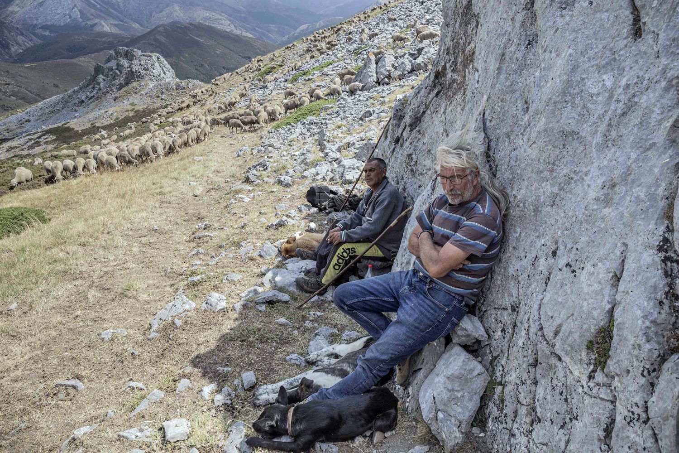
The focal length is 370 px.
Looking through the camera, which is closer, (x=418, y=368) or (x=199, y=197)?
(x=418, y=368)

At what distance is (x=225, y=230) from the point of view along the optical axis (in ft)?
32.0

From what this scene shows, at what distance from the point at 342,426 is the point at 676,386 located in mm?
2684

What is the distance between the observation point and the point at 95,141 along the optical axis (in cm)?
3784

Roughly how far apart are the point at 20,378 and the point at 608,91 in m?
7.34

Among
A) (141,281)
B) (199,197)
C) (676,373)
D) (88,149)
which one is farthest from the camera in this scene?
(88,149)

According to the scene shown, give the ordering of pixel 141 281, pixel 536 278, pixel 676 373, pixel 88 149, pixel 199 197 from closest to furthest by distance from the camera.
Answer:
pixel 676 373 < pixel 536 278 < pixel 141 281 < pixel 199 197 < pixel 88 149

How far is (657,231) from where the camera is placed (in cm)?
213

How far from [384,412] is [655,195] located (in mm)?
2917

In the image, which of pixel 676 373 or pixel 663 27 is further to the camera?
pixel 663 27

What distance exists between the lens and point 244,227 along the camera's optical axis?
962cm

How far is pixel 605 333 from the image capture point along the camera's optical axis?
2.34 meters

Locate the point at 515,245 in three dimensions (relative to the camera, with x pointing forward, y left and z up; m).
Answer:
(3.32, -1.56, -0.17)

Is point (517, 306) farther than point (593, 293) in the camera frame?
Yes

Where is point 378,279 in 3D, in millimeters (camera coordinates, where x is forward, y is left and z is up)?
(4199, -439, -592)

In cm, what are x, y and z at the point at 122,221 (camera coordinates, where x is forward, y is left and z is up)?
(1051, 608, 13)

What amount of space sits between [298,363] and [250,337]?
3.22ft

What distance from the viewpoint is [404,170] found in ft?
22.5

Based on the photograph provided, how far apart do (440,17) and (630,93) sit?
31.1 metres

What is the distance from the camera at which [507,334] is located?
128 inches

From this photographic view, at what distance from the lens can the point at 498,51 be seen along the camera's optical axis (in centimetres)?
402

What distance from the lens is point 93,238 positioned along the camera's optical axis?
31.4 feet

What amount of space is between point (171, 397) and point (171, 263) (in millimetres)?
4370
